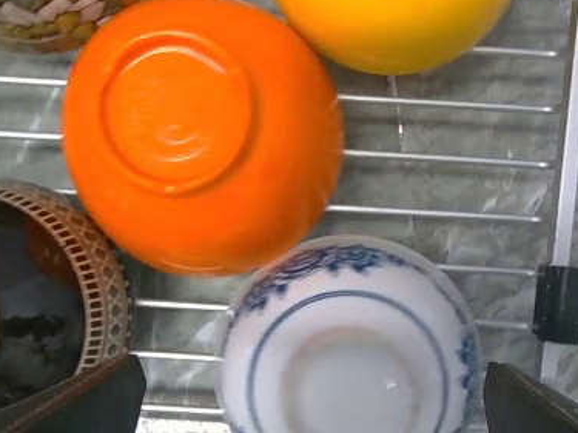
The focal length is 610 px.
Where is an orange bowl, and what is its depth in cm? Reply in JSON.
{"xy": [205, 124], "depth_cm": 20.4}
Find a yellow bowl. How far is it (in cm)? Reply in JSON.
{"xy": [390, 0], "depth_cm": 21.3}
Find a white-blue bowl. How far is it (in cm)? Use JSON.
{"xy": [349, 386], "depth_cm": 21.3}
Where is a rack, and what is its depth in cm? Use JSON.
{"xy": [507, 100], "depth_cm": 30.1}
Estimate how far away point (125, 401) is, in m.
0.142
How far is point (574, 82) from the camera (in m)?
0.234
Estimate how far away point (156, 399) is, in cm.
31.8
